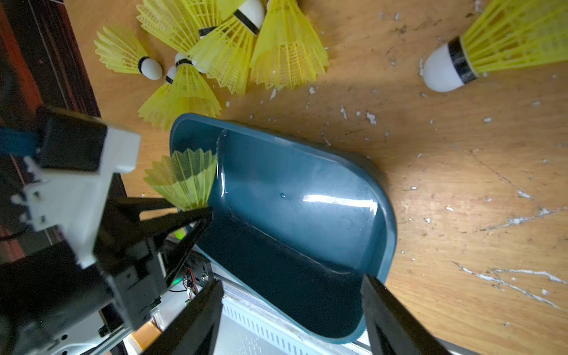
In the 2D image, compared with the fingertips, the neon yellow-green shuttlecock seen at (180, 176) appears higher.
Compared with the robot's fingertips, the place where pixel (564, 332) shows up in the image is lower.
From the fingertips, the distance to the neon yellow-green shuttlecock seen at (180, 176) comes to 16 cm.
